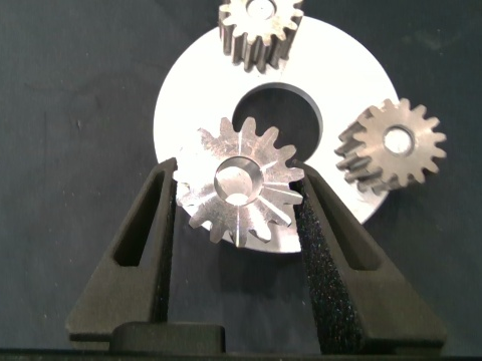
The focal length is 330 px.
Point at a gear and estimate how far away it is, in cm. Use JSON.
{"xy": [390, 139], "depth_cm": 15.2}
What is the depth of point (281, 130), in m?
0.190
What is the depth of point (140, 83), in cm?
19.7
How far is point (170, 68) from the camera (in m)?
0.198
